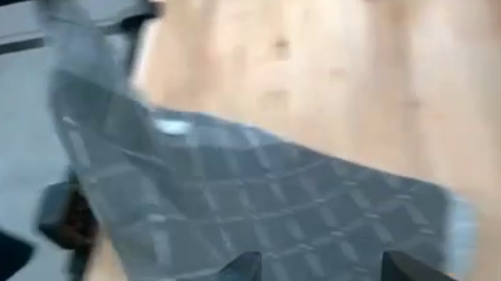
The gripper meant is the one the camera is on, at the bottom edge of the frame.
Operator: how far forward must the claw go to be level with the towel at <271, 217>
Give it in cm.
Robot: 24.1 cm
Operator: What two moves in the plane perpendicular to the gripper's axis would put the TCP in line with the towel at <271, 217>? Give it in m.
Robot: left 0.020 m, down 0.084 m
